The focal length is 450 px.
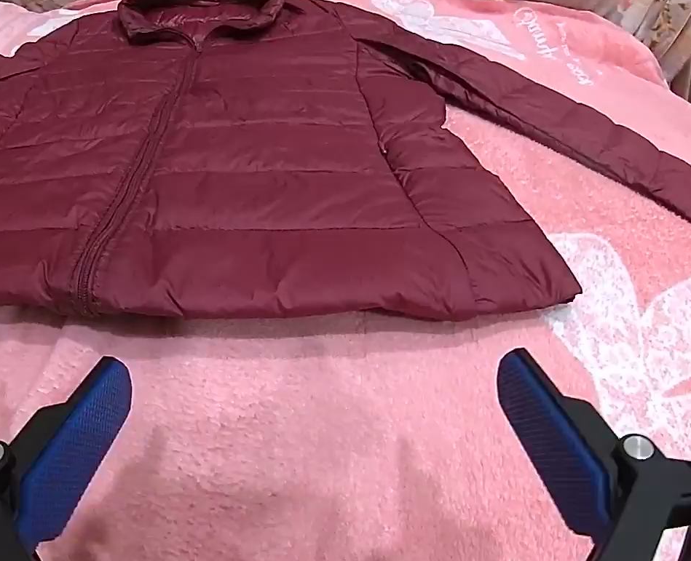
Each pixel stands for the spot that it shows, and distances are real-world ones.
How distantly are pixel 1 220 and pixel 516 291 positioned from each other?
0.310 metres

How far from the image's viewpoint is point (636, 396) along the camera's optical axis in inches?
8.41

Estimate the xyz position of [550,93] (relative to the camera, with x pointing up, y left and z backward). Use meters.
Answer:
(0.219, -0.257, -0.473)

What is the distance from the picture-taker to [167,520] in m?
0.154

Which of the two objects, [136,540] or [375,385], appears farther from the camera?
[375,385]

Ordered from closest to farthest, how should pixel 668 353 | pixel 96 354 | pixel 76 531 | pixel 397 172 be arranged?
pixel 76 531, pixel 96 354, pixel 668 353, pixel 397 172

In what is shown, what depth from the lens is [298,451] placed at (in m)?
0.184

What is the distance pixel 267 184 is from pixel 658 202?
355 millimetres

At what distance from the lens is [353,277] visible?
0.708 feet

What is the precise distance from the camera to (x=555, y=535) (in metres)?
0.162

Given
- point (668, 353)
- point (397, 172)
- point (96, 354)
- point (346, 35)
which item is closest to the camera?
point (96, 354)

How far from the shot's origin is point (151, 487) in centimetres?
16.2

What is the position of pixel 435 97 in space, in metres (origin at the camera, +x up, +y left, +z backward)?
(0.169, -0.087, -0.391)

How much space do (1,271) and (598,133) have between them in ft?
1.770

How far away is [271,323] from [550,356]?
15.3 centimetres

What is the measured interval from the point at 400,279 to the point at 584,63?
64.3 cm

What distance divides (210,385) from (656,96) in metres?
0.797

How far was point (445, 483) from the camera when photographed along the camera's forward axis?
18.0cm

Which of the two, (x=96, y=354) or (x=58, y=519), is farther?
(x=96, y=354)

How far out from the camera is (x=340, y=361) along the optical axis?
217 millimetres

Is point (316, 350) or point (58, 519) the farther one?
point (316, 350)

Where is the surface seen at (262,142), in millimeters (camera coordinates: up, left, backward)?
(98, 59, -305)

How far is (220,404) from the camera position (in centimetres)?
19.4
